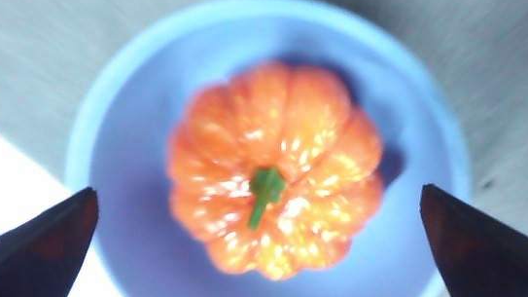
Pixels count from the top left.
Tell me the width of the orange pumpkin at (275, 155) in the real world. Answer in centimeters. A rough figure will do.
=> 7
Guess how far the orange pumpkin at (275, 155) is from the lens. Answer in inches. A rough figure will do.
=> 6
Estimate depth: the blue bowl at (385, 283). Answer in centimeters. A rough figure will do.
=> 17
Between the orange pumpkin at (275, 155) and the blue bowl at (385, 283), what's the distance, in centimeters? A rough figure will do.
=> 7
